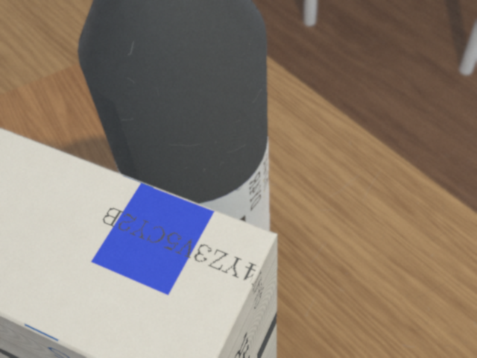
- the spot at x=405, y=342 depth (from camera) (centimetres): 45.6
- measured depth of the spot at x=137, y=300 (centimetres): 17.2
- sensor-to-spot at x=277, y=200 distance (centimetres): 52.4
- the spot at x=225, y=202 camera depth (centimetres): 35.0
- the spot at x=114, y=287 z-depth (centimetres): 17.5
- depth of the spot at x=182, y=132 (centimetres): 29.0
